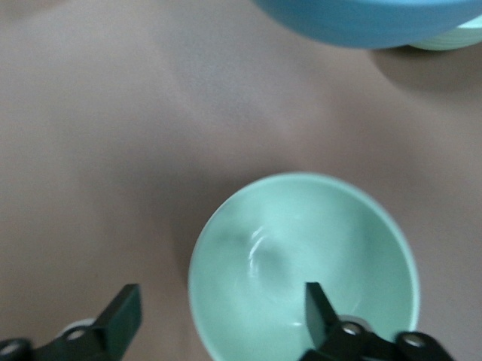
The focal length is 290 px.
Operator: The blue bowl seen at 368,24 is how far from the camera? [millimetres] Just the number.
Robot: 148
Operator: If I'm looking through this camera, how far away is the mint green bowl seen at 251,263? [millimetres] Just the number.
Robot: 227
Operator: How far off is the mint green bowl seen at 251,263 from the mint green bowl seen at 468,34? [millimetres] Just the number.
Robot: 243
